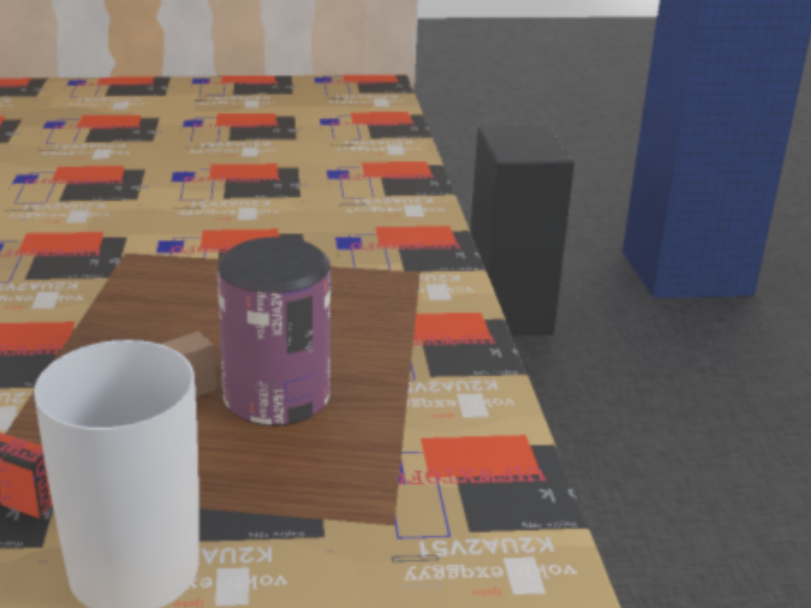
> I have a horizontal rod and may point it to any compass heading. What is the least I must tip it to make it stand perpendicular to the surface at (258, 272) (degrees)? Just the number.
90
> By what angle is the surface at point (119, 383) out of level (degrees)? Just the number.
89
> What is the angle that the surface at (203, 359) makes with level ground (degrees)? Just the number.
89
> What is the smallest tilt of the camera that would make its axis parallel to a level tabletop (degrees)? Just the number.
30
